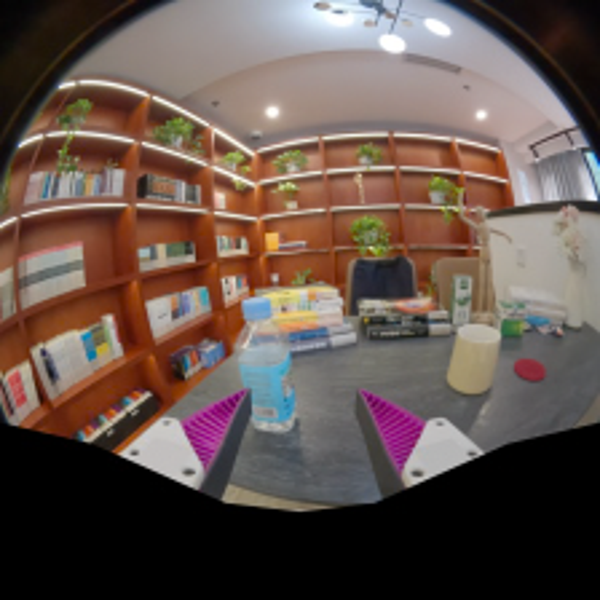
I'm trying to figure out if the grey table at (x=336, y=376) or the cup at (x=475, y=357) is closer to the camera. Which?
The cup.
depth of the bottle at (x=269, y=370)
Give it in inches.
Roughly 9.4 inches.
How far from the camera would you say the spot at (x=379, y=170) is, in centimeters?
Roughly 218.1 centimeters.
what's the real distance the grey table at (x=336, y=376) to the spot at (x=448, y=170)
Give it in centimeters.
Roughly 267.8 centimeters.
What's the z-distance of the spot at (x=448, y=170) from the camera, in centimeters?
Roughly 189.4 centimeters.
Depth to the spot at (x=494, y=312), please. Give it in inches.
Roughly 18.9 inches.
